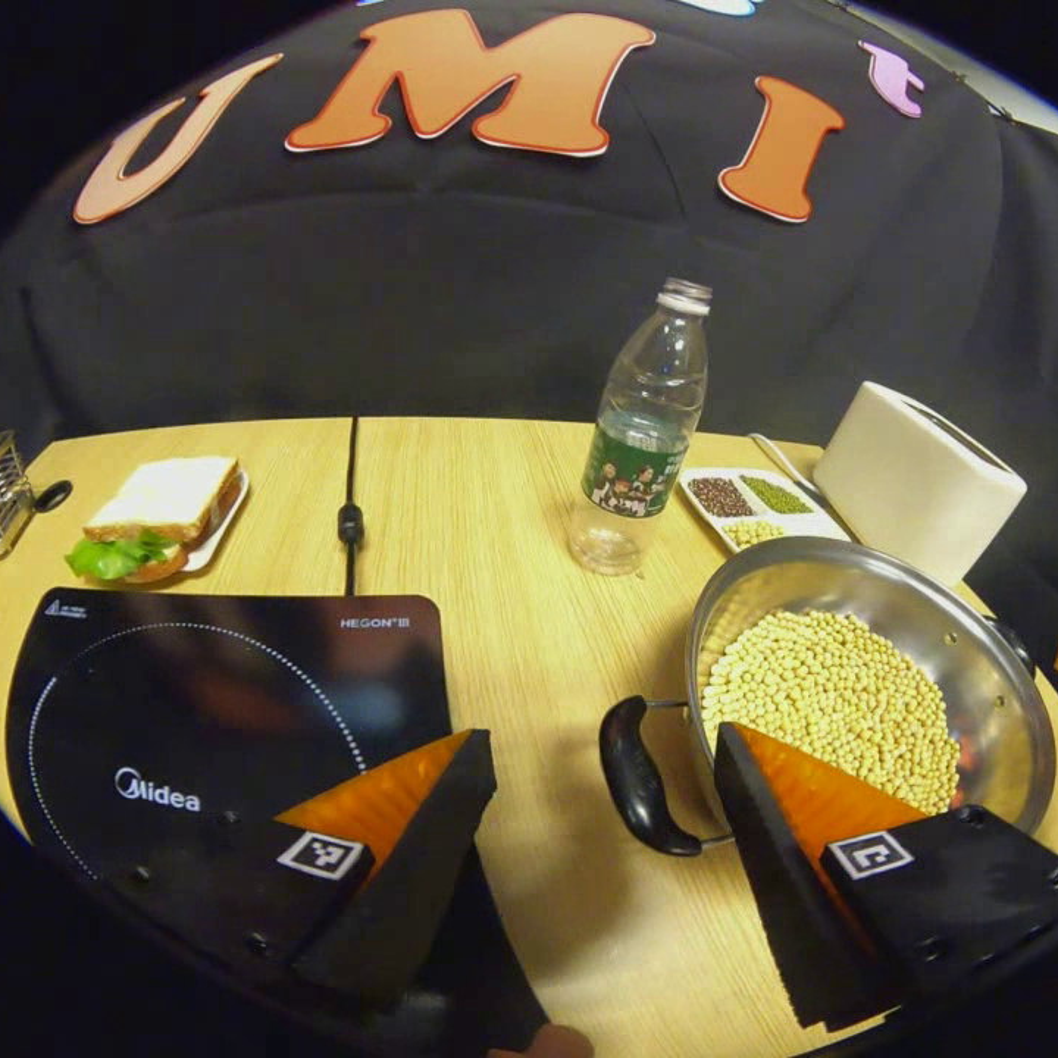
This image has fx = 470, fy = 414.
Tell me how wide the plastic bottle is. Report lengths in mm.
It's about 61mm across.

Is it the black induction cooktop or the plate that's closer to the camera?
Pretty sure it's the black induction cooktop.

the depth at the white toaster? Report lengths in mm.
It's roughly 368mm from the lens.

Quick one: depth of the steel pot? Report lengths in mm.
254mm.

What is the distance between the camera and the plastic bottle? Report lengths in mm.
It's about 285mm away.

